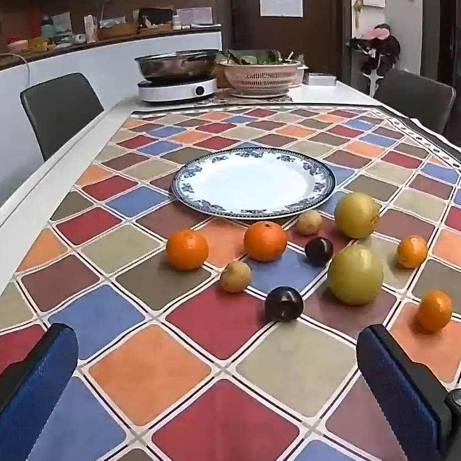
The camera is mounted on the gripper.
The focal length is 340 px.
Verify: width of the small orange seen at (265, 242) > 2.7 inches? no
Compare the small tan fruit seen at (237, 275) with the plate seen at (240, 183): which one is closer to the camera? the small tan fruit
